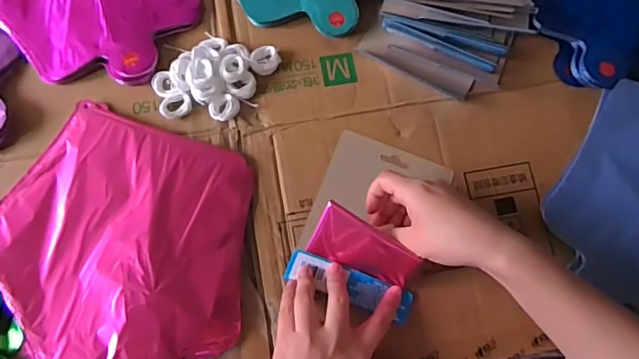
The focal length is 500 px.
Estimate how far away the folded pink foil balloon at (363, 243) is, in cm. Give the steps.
Edges: (317, 223), (416, 272)
Real size ≈ 9.7 cm
Size in the image = sqrt((416 - 317)^2 + (272 - 223)^2) = 110 px
Distance = focal length * real size / size in the image = 500 * 9.7 / 110 = 44.1 cm
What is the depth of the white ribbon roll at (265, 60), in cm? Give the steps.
Edges: (249, 59), (281, 59)
Real size ≈ 3.2 cm
Size in the image = 281 - 249 = 32 px
Distance = focal length * real size / size in the image = 500 * 3.2 / 32 = 50.0 cm
